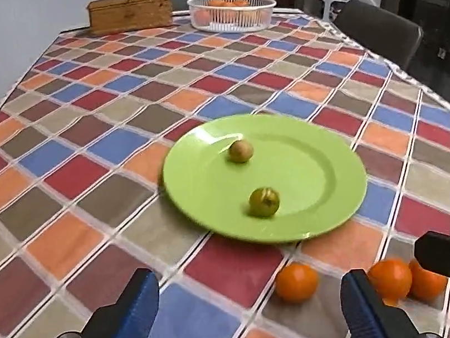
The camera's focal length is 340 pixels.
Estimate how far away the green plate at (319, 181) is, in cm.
36.2
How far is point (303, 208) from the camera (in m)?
0.341
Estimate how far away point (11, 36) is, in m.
1.372
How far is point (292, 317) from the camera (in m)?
0.253
